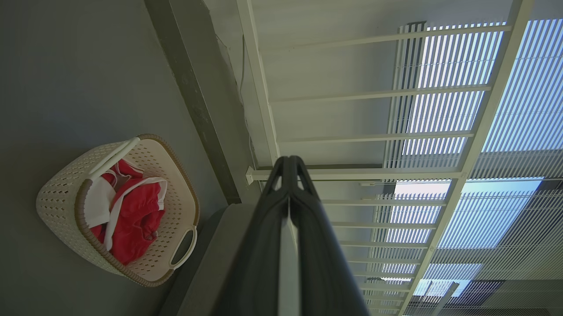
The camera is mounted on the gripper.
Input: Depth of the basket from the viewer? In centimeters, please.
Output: 30.9 centimeters
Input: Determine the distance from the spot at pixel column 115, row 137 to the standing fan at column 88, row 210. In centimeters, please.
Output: not in the image
